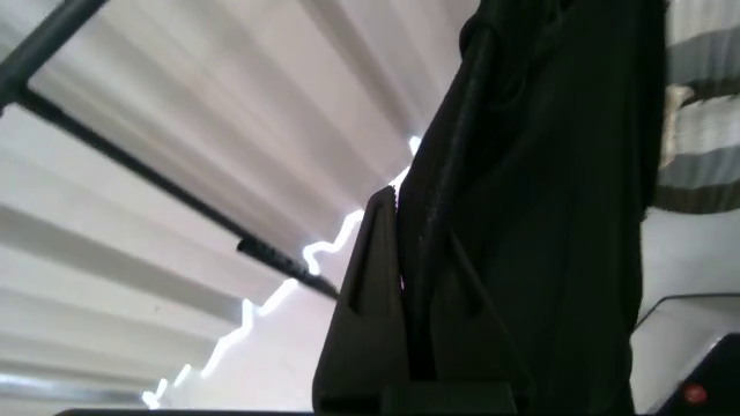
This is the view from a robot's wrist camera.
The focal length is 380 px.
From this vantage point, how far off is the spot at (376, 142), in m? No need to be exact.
Looks like 1.26 m.
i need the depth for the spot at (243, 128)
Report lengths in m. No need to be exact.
The spot at (243, 128) sits about 1.02 m away.
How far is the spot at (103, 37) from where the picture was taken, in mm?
757 mm or so.
